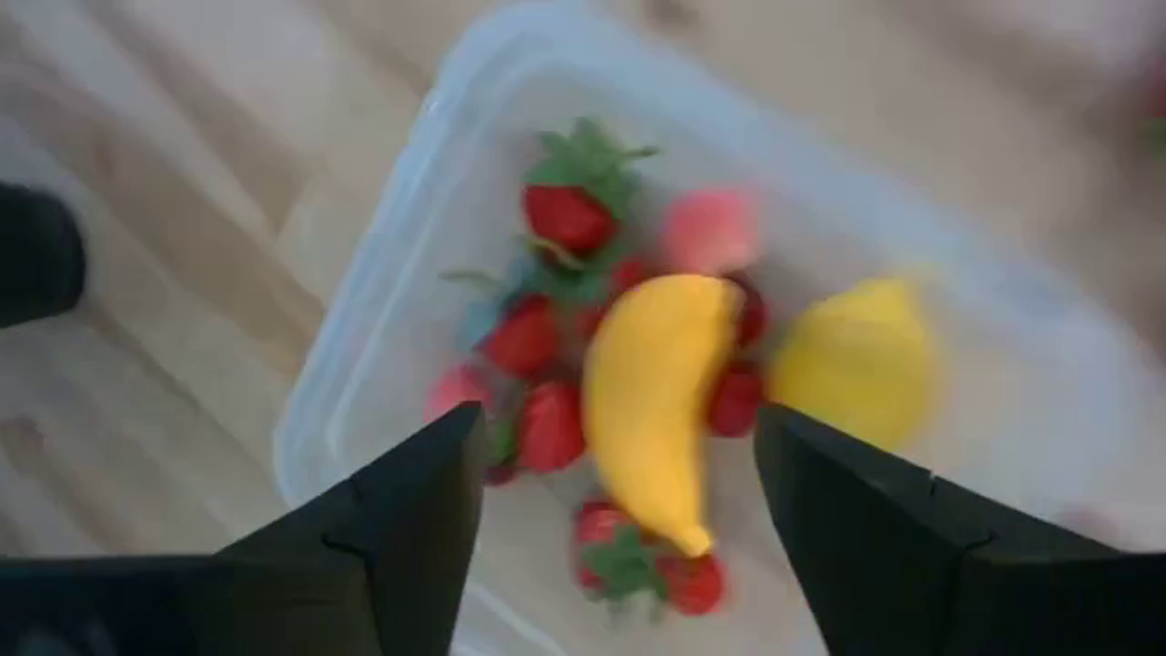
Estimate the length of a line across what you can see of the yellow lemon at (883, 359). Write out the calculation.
Real size ≈ 4.6 cm
Edges: (795, 321), (939, 384)
Size in the image = √((939 − 795)² + (384 − 321)²) = 157 px
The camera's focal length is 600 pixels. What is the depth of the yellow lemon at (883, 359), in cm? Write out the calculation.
Distance = focal length × real size / size in the image = 600 × 4.6 / 157 = 17.6 cm
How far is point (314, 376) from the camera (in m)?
0.18
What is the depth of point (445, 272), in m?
0.22
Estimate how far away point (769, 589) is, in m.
0.22
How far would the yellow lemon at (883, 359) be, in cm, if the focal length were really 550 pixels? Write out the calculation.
Distance = focal length × real size / size in the image = 550 × 4.6 / 157 = 16.1 cm
